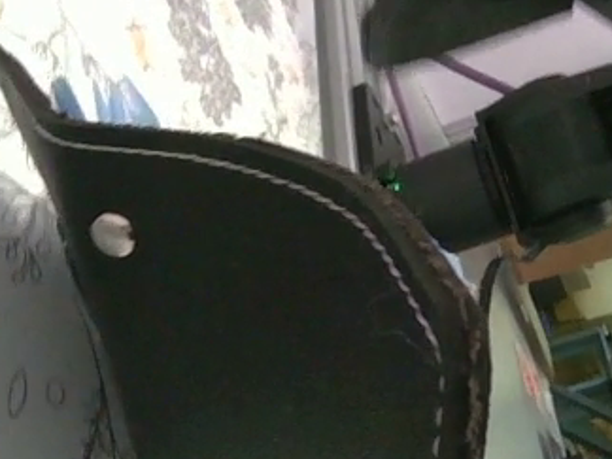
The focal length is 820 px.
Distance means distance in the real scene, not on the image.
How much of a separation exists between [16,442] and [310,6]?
40.3cm

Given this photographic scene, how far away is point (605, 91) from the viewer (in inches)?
16.43

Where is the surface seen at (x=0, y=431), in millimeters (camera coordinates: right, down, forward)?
(-59, 40, 168)

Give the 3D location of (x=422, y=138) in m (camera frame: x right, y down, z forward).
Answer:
(0.100, -0.076, 0.687)

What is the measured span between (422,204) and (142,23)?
0.221m

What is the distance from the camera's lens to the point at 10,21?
0.720 ft

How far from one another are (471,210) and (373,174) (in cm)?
6.3

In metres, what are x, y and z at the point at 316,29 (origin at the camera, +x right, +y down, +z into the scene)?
(0.009, -0.129, 0.534)

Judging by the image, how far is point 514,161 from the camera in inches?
17.25

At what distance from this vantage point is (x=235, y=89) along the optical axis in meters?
0.351

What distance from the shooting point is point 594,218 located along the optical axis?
42.3 centimetres

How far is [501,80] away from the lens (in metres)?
0.788

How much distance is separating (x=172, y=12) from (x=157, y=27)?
0.063 feet

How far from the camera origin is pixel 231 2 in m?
0.386

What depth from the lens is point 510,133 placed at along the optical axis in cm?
43.6

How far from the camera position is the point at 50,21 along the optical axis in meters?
0.236

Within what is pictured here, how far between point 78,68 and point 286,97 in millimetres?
182
